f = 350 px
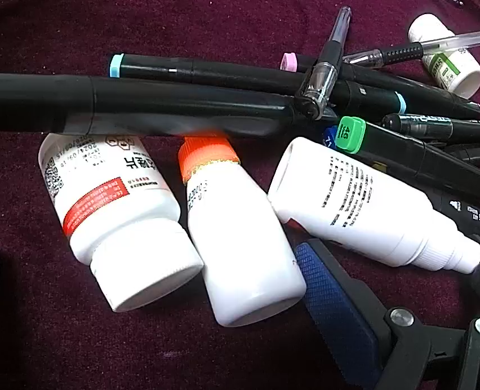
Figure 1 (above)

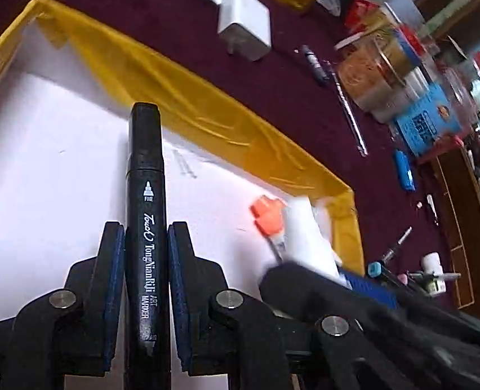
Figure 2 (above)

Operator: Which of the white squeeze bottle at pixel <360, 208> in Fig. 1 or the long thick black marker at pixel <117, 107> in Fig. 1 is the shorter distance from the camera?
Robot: long thick black marker
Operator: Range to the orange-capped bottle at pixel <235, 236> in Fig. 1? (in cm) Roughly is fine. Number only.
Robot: 10
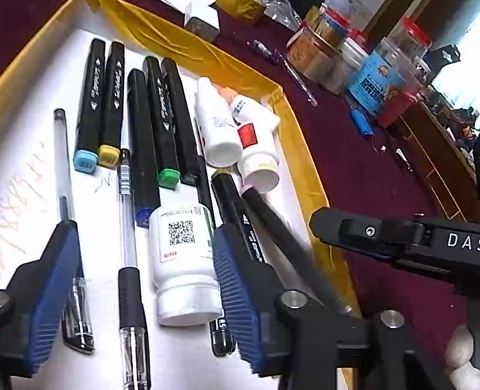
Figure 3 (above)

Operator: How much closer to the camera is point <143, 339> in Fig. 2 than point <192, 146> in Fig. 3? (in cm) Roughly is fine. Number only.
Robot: 15
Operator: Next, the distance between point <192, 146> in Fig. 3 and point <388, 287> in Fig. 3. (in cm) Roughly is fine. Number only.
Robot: 26
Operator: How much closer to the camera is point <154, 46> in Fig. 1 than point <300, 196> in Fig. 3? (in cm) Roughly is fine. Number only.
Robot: 12
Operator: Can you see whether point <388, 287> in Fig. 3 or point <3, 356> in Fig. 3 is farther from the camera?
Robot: point <388, 287> in Fig. 3
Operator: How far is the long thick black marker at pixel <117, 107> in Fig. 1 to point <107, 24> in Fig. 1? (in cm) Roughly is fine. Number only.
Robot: 11
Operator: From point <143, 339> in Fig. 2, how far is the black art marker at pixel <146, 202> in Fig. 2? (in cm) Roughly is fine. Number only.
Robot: 5
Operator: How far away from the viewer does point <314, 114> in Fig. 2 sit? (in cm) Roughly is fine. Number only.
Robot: 35
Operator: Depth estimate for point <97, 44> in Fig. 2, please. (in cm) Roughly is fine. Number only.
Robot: 13
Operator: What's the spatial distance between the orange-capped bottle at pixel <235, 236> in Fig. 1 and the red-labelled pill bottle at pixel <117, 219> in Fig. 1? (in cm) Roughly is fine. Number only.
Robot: 3
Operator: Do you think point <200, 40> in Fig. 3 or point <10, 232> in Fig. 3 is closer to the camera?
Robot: point <10, 232> in Fig. 3
